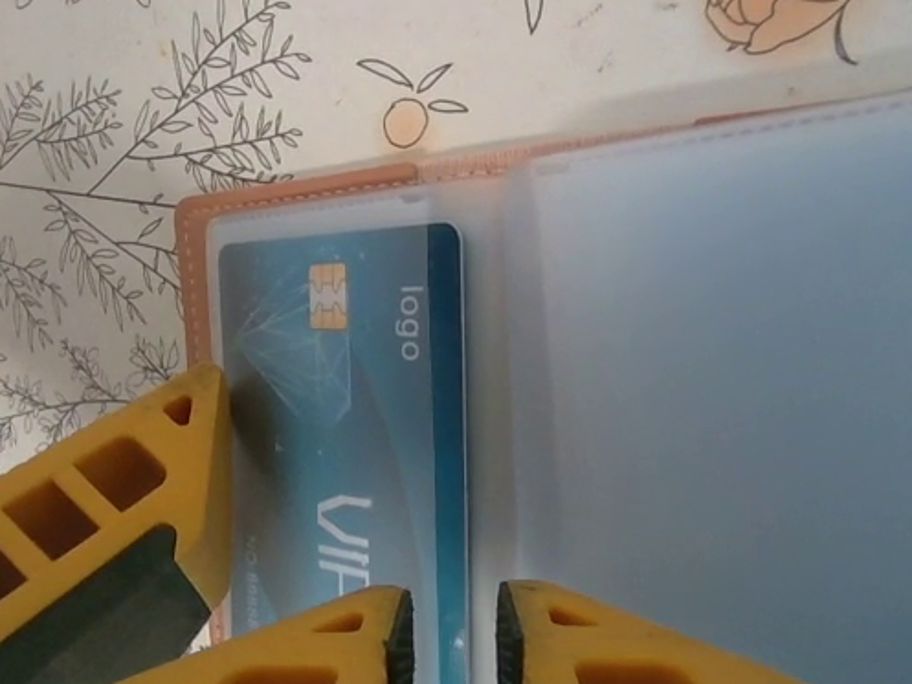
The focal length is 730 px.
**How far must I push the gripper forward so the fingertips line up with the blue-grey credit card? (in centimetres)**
4.2 centimeters

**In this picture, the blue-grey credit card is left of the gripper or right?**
left

